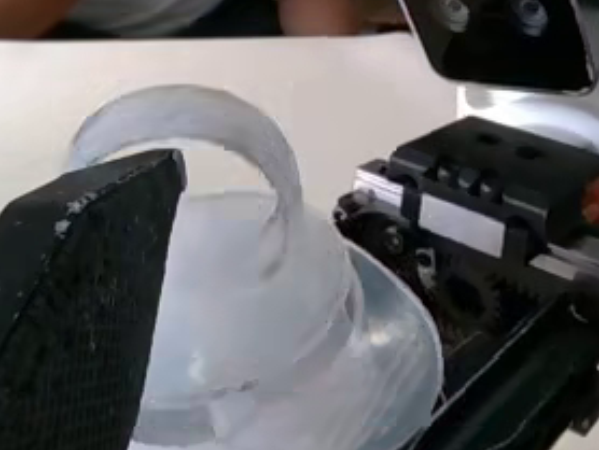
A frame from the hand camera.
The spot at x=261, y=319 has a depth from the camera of 4.7 in.
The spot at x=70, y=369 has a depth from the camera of 3.0 in.
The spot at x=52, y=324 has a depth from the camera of 2.9 in.
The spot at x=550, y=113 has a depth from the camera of 7.4 in.
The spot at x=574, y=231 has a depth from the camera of 6.7 in.
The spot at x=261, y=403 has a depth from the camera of 4.7 in.
